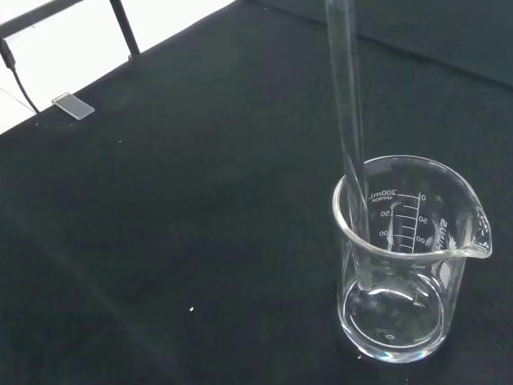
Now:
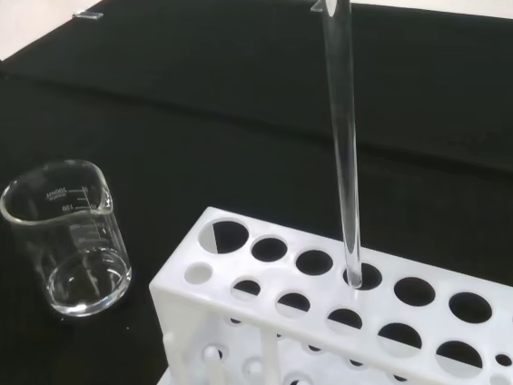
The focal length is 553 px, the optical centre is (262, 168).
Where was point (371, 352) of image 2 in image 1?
out of view
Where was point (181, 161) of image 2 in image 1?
[497, 158]
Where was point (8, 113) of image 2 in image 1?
[273, 54]
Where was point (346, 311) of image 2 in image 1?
out of view
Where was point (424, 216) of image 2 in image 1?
out of view
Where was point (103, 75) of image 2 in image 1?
[382, 21]
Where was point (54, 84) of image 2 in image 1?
[322, 25]
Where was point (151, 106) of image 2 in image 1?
[446, 72]
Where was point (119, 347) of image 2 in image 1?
out of view
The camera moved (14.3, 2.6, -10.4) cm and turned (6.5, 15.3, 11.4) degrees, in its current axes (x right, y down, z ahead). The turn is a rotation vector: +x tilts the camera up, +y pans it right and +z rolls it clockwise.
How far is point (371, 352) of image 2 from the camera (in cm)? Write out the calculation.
Match in image 1: out of view, so can't triangulate
Estimated depth ≈ 27.6 cm
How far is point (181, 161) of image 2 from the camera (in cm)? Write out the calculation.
Match in image 1: (497, 158)
Lens distortion: small
With the camera's turn undone = (497, 158) rotated by (-6.5, -15.3, -11.4) degrees = (338, 190)
Parallax in x = 338 − 181 = 157 px
Pixels from centre = 338 − 262 = 76 px
Depth = (focal length × move right − pixels from centre × move ahead) ÷ parallax = (553 × 14.3 − 76 × (-10.4)) ÷ 157 = (7907.9 − (-790.4)) ÷ 157 = 8698.3 ÷ 157 = 55.4 cm
